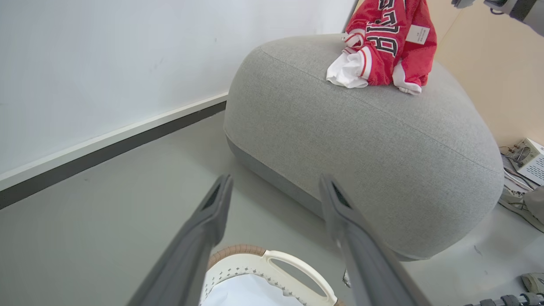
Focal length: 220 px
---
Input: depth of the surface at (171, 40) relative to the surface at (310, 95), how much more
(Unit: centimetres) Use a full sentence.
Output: The depth offset of the surface at (171, 40) relative to the surface at (310, 95) is 11.5 cm.
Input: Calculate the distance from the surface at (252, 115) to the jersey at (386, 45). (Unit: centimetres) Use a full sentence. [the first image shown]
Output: The distance from the surface at (252, 115) to the jersey at (386, 45) is 27.5 cm.
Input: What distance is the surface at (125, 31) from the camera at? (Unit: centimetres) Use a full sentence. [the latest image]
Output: Relative to the camera, the surface at (125, 31) sits at a depth of 41.8 cm.
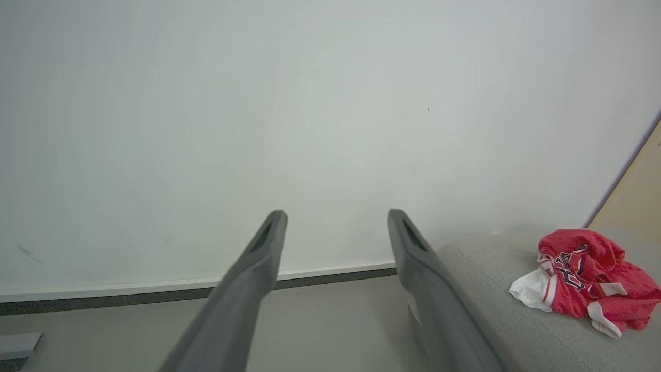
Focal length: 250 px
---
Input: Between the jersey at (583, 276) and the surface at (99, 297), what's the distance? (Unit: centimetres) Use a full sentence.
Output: The distance separating the jersey at (583, 276) and the surface at (99, 297) is roughly 103.0 cm.
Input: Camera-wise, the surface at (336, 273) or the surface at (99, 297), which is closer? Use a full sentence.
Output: When the surface at (336, 273) and the surface at (99, 297) are compared by distance to the camera, the closer is the surface at (99, 297).
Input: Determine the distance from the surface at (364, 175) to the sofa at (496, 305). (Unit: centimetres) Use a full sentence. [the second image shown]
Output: Going straight from the surface at (364, 175) to the sofa at (496, 305) covers 41.5 cm.
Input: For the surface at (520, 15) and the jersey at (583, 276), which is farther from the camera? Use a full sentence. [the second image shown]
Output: Of the surface at (520, 15) and the jersey at (583, 276), the one farther from the camera is the surface at (520, 15).
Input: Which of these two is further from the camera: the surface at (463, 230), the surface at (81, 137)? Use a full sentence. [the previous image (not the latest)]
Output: Given the surface at (463, 230) and the surface at (81, 137), the farther one from the lens is the surface at (81, 137).
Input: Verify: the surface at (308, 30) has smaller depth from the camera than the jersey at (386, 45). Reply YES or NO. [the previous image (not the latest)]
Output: NO
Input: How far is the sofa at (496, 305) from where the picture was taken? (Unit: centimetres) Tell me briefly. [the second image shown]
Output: The sofa at (496, 305) sits 48.5 cm from the camera.
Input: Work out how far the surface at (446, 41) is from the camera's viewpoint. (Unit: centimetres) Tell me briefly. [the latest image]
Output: The surface at (446, 41) is at a depth of 58.8 cm.
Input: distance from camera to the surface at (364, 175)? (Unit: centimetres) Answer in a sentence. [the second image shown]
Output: The distance from the camera to the surface at (364, 175) comes out to 69.5 cm.
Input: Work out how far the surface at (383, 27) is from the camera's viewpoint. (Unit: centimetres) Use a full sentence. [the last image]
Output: The picture puts the surface at (383, 27) at a depth of 52.5 cm.
